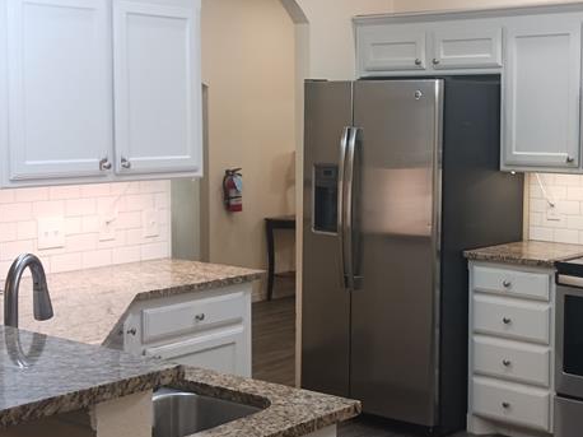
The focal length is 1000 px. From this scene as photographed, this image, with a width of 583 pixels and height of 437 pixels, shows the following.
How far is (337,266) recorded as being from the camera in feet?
16.9

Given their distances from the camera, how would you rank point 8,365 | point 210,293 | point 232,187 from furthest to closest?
point 232,187 > point 210,293 > point 8,365

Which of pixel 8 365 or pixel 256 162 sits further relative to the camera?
pixel 256 162

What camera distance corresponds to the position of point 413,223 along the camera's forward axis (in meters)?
4.82

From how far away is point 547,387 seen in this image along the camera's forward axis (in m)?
4.62

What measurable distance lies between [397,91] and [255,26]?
3807mm

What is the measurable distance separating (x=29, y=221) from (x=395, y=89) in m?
1.79

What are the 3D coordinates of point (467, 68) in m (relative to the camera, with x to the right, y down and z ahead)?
(0.92, -0.78, 5.14)

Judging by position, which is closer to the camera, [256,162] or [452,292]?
[452,292]

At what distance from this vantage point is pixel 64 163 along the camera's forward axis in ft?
13.2

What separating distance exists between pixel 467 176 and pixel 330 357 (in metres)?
1.21

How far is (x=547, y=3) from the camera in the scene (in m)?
4.84

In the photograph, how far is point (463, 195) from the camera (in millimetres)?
4852

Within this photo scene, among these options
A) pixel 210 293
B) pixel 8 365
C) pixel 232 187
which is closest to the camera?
pixel 8 365

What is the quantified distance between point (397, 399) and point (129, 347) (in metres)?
1.63

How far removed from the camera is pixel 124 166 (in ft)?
13.9

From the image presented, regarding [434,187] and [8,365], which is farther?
[434,187]

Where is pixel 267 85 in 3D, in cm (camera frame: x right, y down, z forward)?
(-19, -113, 864)

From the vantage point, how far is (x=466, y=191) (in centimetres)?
487

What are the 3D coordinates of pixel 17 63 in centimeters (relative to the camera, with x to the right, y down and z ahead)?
(-100, -58, 384)

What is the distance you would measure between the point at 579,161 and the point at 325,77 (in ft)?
4.94

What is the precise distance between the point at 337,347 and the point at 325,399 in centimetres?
300

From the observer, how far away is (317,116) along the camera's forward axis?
521 centimetres
